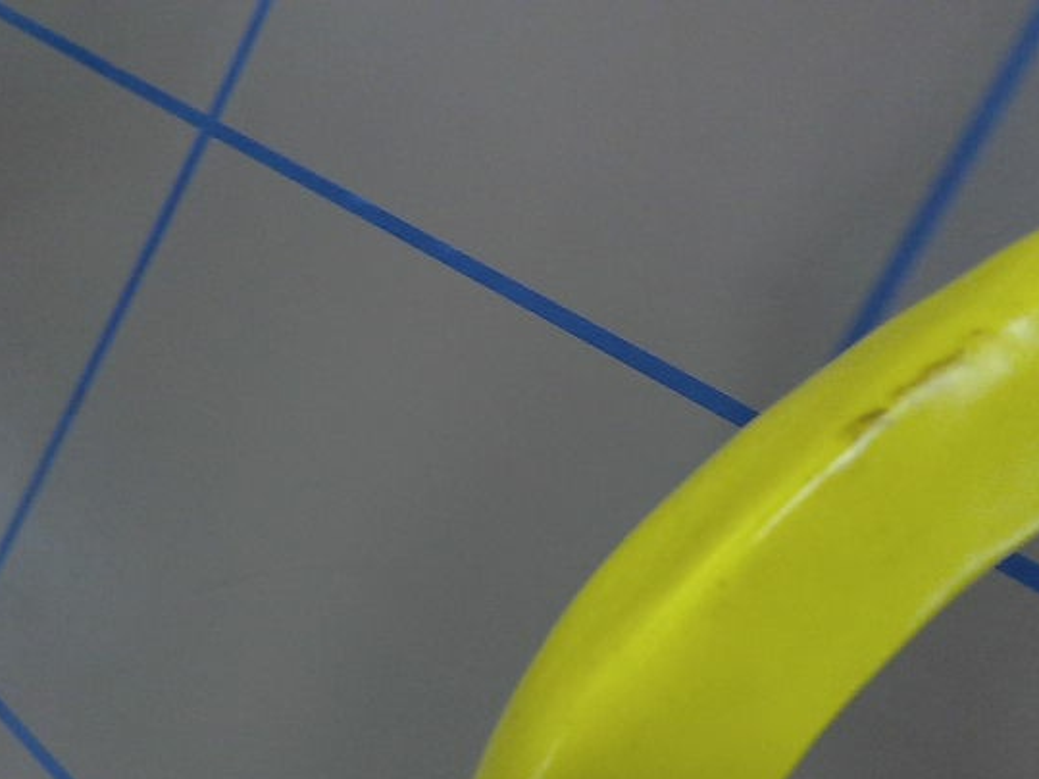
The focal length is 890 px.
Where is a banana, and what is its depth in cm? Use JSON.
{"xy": [768, 587], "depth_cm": 10.1}
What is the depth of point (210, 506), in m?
0.53
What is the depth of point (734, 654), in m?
0.10
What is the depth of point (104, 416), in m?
0.57
